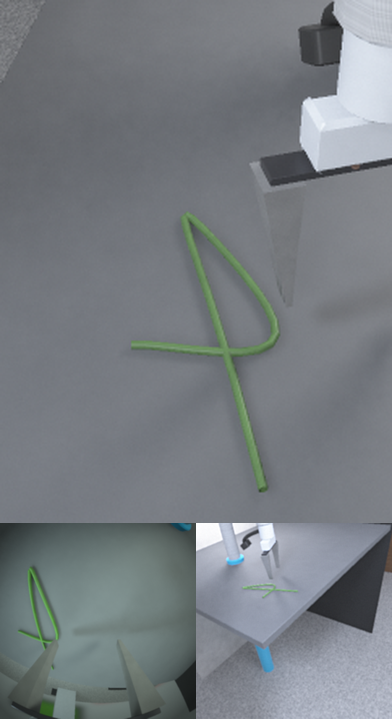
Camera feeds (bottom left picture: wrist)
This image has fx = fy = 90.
Q1. Checking: how far is pixel (105, 582) from my camera right now (cm)? Return JSON.
A1. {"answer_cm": 12.3}

Q2. Checking: how far is pixel (163, 665) from my camera right now (cm)? Return JSON.
A2. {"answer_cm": 25.9}

Q3. Checking: how far is pixel (81, 617) from my camera right now (cm)? Return JSON.
A3. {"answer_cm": 14.6}

Q4. Checking: how far is pixel (178, 680) from my camera right now (cm)? Return JSON.
A4. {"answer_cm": 44.0}

Q5. Checking: how far is pixel (191, 599) from my camera right now (cm)? Return JSON.
A5. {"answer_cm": 14.4}

